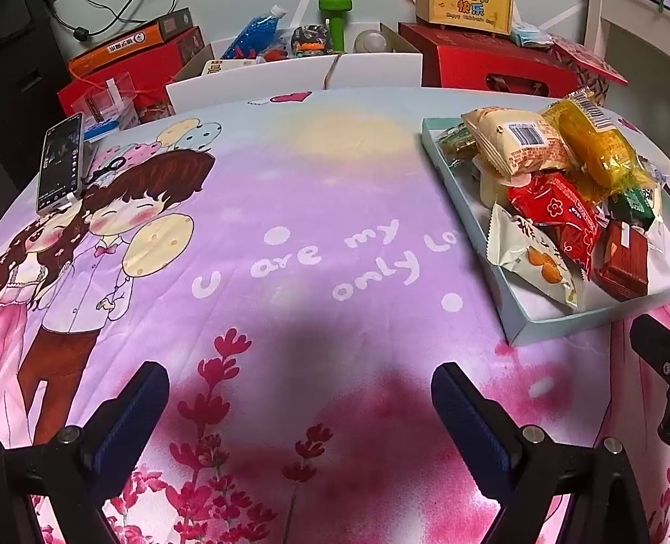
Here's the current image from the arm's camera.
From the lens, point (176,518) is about 0.121 m away.
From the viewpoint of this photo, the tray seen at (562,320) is 0.157 m away.
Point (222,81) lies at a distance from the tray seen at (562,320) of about 0.512 m.
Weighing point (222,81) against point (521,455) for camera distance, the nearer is point (521,455).
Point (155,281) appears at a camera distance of 0.219 m.
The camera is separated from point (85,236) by 0.249 m.
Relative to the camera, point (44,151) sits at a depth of 0.312 m.
